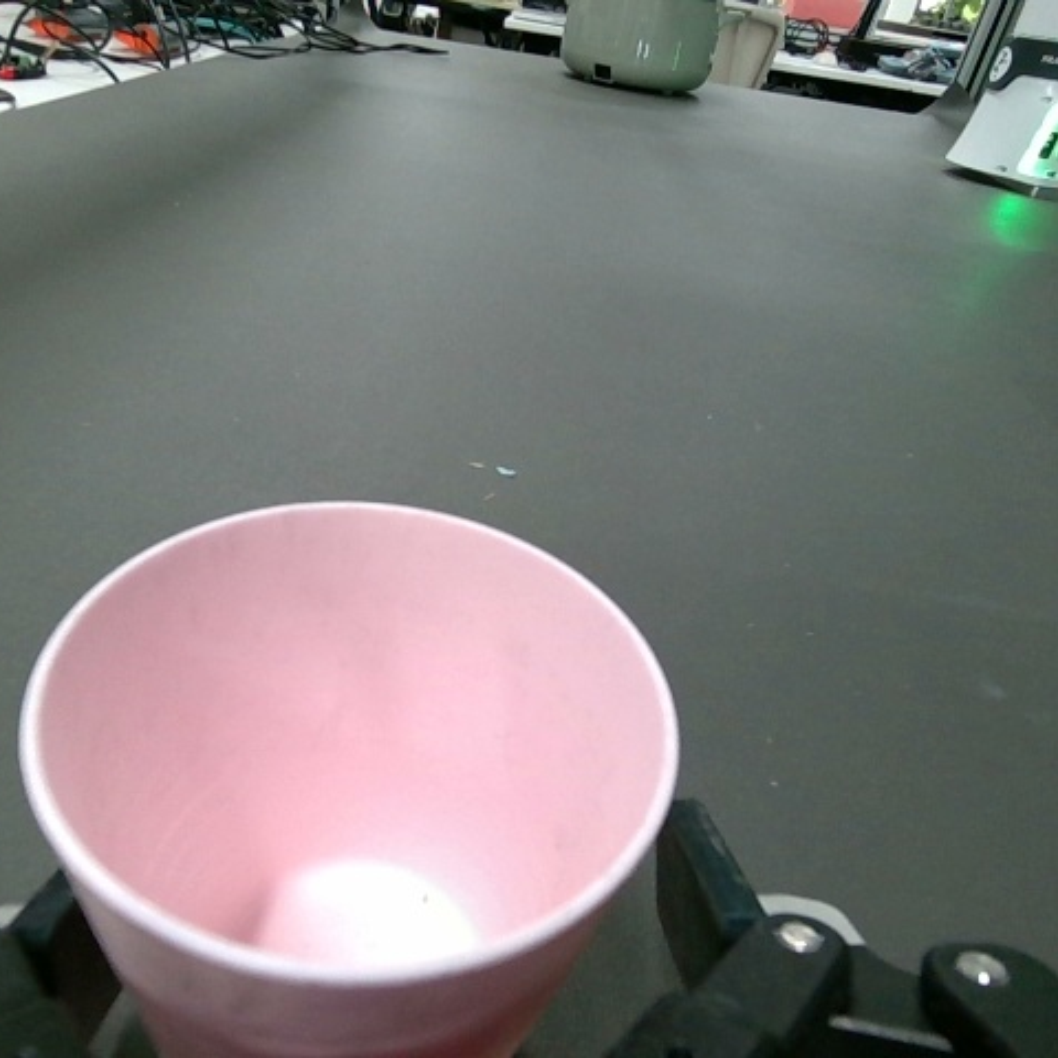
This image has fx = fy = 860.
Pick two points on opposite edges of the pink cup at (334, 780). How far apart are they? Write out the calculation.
Actual size ≈ 7.2 cm
Edges: (25, 780), (673, 780)
Size in pixels = 673 - 25 = 648 px
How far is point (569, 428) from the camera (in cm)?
34.2
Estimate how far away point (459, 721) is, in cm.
14.5
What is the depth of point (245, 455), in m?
0.296
